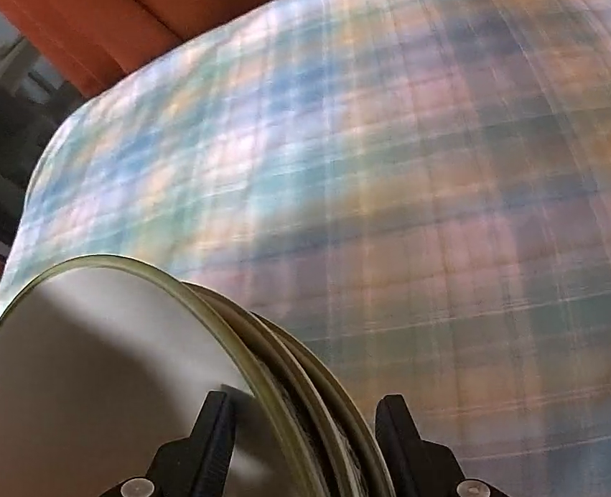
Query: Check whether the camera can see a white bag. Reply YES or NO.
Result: NO.
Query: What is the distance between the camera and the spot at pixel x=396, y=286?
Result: 24.1 centimetres.
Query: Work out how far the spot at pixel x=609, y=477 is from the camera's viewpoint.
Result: 14.6 centimetres.
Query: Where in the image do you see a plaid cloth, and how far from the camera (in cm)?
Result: x=522, y=233, 22.4 centimetres
